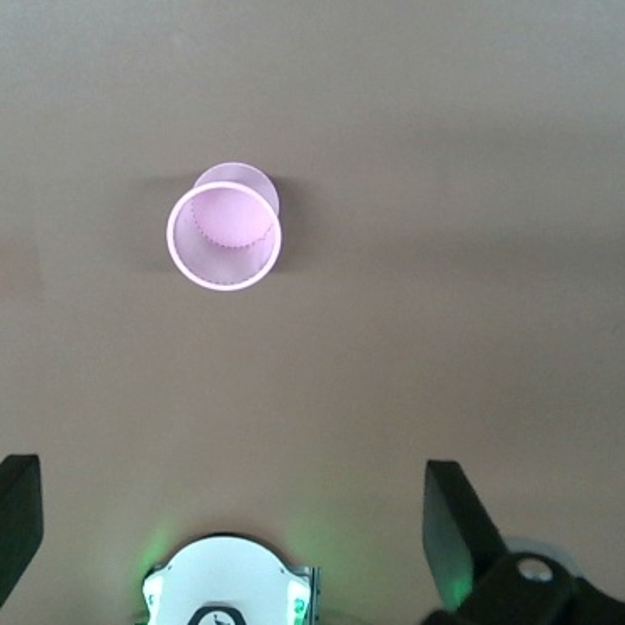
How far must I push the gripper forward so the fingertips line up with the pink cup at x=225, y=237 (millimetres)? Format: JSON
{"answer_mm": 446}
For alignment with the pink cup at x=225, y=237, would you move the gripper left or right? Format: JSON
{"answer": "left"}
